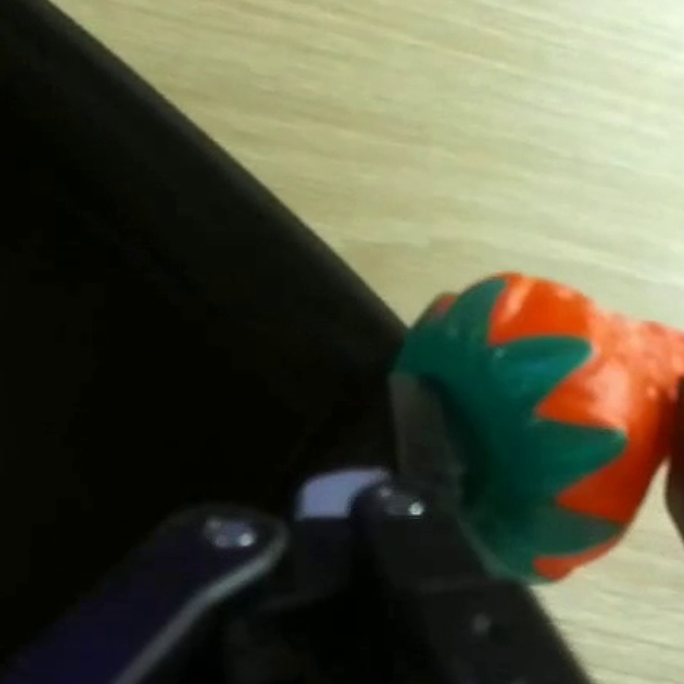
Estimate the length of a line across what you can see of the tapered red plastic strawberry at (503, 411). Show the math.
True size ~ 4.0 cm
Endpoints: (396, 360), (650, 482)
Apparent size = sqrt((650 - 396)**2 + (482 - 360)**2) = 282 px
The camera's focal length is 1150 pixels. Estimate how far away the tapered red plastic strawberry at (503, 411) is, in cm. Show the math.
Depth = focal length * true size / apparent size = 1150 * 4.0 / 282 = 16.3 cm
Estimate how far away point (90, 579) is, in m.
0.224
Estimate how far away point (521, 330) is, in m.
0.159
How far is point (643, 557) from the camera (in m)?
0.260
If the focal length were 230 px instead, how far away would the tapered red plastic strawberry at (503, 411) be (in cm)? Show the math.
Depth = focal length * true size / apparent size = 230 * 4.0 / 282 = 3.3 cm
